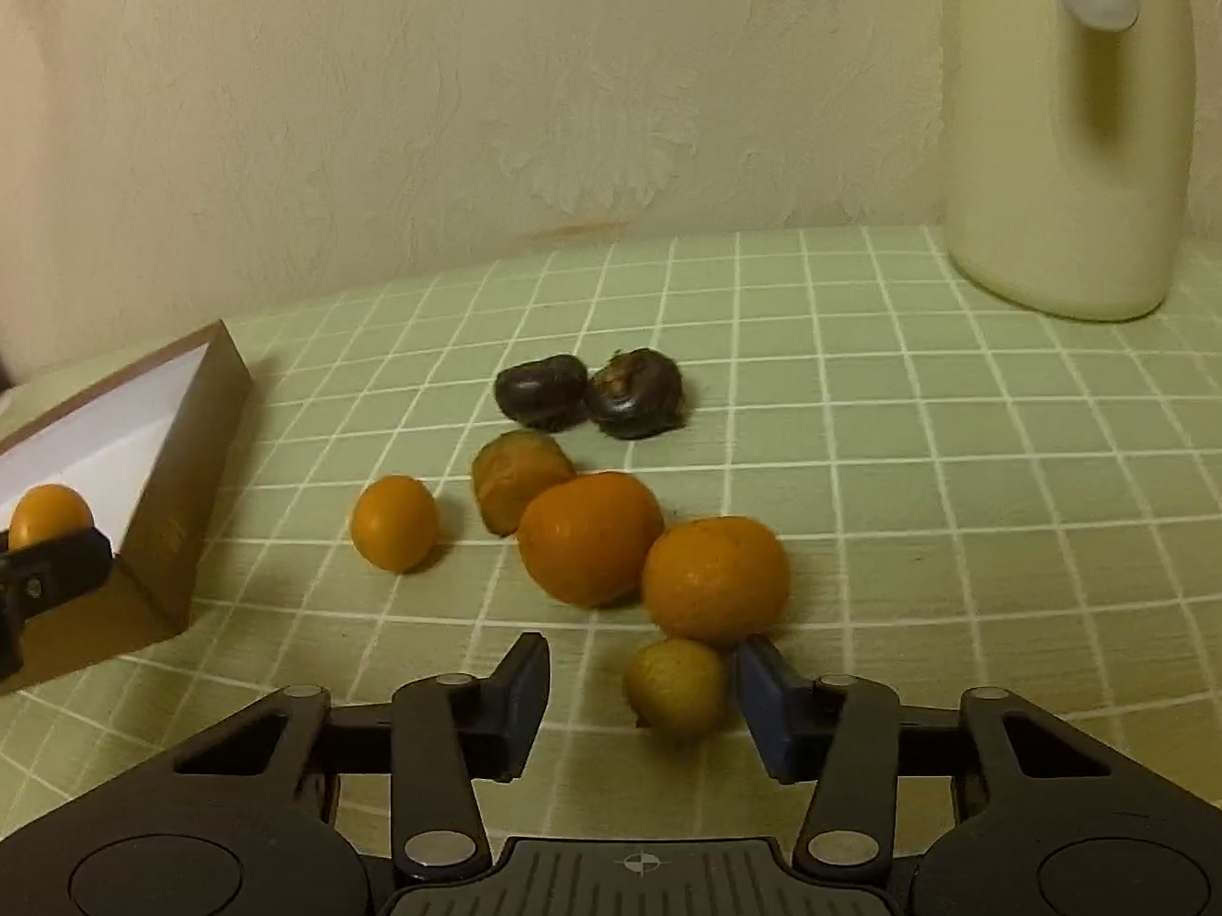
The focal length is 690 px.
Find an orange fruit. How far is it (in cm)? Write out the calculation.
Pixel: (584, 536)
Edge pixels: (524, 565), (661, 516)
Size in pixels = sqrt((661 - 524)^2 + (565 - 516)^2) = 145 px
True size ≈ 4.2 cm
Depth = focal length * true size / size in pixels = 690 * 4.2 / 145 = 20.0 cm
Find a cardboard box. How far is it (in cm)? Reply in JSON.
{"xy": [144, 440], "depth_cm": 35.4}
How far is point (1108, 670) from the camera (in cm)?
15.8
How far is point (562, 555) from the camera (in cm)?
19.1
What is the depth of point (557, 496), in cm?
19.9
